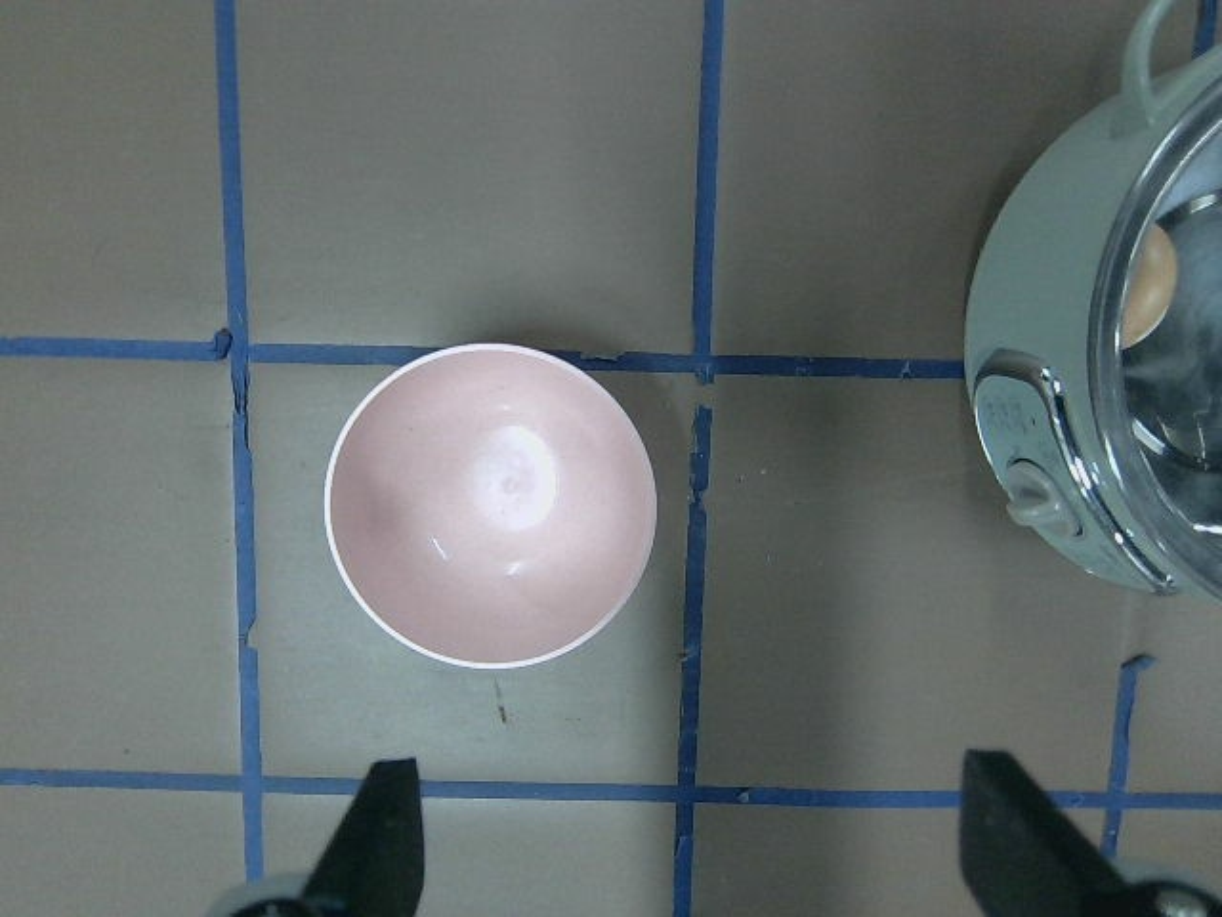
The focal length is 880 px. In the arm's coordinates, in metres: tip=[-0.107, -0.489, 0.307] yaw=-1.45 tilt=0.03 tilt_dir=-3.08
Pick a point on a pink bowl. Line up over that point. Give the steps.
Pink bowl: pixel (493, 501)
Going straight down, the gripper lands at: (644, 517)
Gap right in the picture ≈ -0.078 m
Gap up in the picture ≈ -0.004 m
Picture right, in the arm's axes = (cos(yaw), sin(yaw)) = (cos(-1.45), sin(-1.45)) = (0.121, -0.993)
Picture up, in the arm's axes = (-sin(yaw), cos(yaw)) = (0.993, 0.121)
Move = gap right * picture right + gap up * picture up = -0.078 * (0.121, -0.993) + (-0.004) * (0.993, 0.121) = (-0.013, 0.077) m
Goal = tip + move = (-0.107, -0.489) + (-0.013, 0.077) = (-0.120, -0.412) m
Length of the move = sqrt((-0.013)^2 + 0.077^2) = 0.078 m
Lined up already (within 0.02 m)? 0.078 >= 0.02, so no
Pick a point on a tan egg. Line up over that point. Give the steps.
Tan egg: pixel (1156, 272)
Going straight down, the gripper lands at: (644, 517)
Gap right in the picture ≈ 0.221 m
Gap up in the picture ≈ 0.106 m
Picture right, in the arm's axes = (cos(yaw), sin(yaw)) = (cos(-1.45), sin(-1.45)) = (0.121, -0.993)
Picture up, in the arm's axes = (-sin(yaw), cos(yaw)) = (0.993, 0.121)
Move = gap right * picture right + gap up * picture up = 0.221 * (0.121, -0.993) + 0.106 * (0.993, 0.121) = (0.132, -0.207) m
Goal = tip + move = (-0.107, -0.489) + (0.132, -0.207) = (0.025, -0.696) m
Length of the move = sqrt(0.132^2 + (-0.207)^2) = 0.246 m
Lined up already (within 0.02 m)? 0.246 >= 0.02, so no
